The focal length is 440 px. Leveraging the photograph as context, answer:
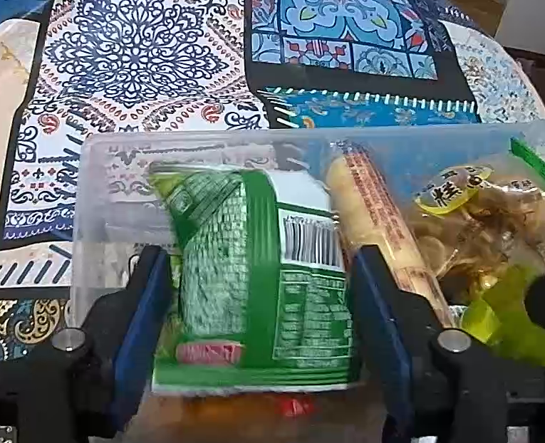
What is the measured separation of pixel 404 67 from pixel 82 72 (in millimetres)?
292

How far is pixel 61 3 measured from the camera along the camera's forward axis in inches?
11.18

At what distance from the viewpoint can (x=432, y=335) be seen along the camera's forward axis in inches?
3.17

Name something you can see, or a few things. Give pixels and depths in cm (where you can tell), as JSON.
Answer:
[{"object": "clear bin", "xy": [92, 183]}, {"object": "green packet", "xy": [263, 268], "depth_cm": 9.9}, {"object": "clear bag", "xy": [484, 212]}, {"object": "patchwork cloth", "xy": [134, 40], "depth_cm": 31.3}]

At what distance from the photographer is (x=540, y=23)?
151.3 centimetres

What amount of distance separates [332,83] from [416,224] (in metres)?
0.213

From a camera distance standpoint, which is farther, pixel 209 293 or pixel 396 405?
pixel 209 293

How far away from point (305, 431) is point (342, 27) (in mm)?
350

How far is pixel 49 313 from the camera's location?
0.619 ft

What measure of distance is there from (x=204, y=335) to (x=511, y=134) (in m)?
0.202

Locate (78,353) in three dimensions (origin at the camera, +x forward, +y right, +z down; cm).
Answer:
(7.3, -3.5, 2.6)

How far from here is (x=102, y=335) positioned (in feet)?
0.265

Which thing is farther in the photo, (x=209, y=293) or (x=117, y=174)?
(x=117, y=174)

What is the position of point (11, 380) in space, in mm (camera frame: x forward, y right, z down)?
(66, -46, 31)

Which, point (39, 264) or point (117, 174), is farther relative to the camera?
point (39, 264)

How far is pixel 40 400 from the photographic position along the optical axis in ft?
0.199

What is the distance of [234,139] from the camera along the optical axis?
7.01 inches

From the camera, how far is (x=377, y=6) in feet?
1.294
